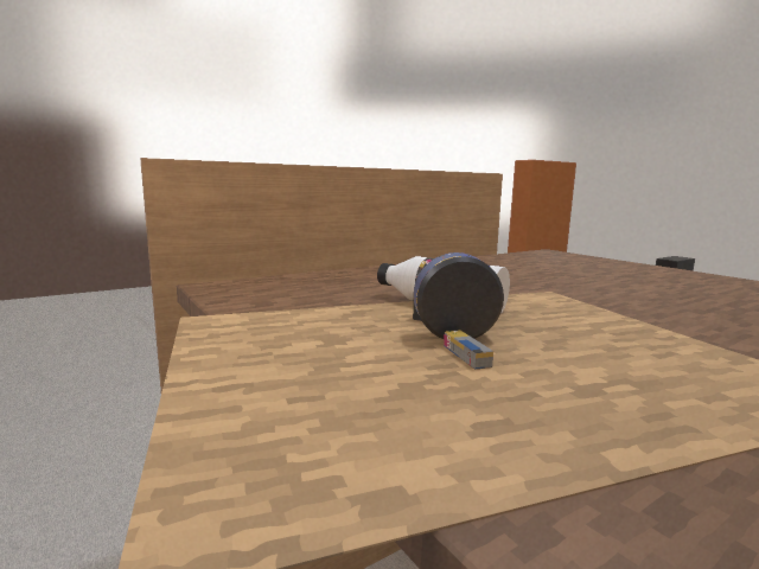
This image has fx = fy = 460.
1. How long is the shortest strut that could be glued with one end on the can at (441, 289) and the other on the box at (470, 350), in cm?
0.5
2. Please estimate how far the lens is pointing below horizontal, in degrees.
12
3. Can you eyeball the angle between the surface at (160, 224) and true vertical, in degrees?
0
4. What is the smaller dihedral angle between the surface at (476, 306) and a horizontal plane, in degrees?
90
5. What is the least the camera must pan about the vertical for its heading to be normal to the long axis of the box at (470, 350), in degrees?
71
